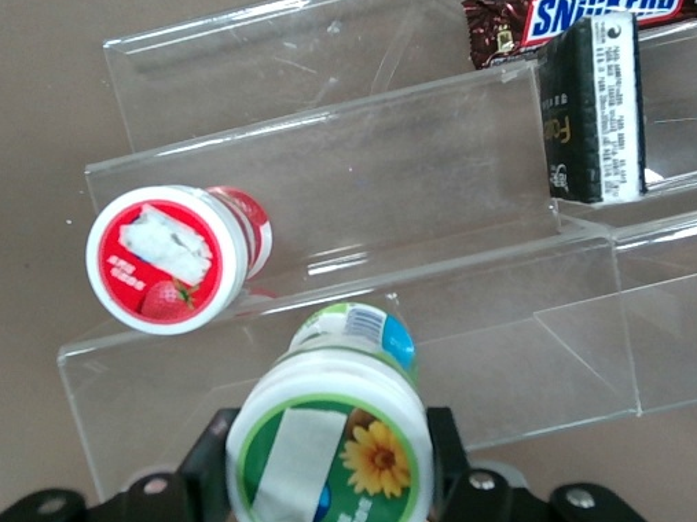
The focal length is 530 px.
Can you tell if the point at (x=179, y=105) is closer to the camera than the green gum? nope
